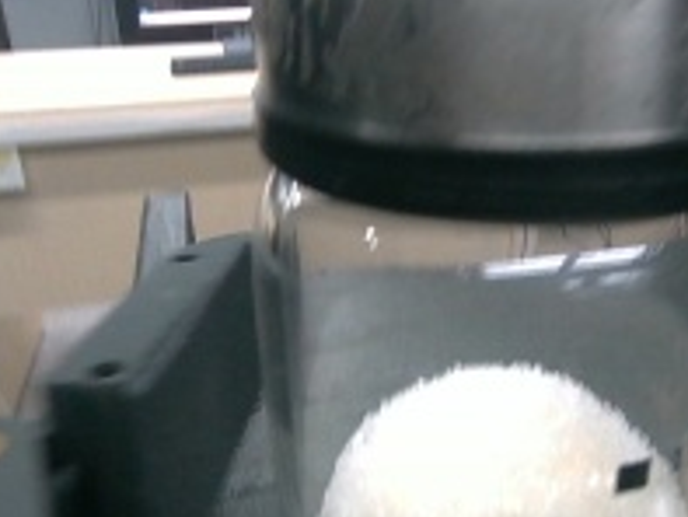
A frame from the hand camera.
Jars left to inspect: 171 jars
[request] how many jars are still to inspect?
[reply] 171 jars
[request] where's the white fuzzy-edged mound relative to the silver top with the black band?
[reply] The white mound is below the silver top.
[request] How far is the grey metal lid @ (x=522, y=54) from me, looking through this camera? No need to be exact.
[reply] ~0.06 m
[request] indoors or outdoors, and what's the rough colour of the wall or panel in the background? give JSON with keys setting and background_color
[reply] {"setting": "indoors", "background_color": "beige"}
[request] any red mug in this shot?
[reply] No, there's no red mug in view.
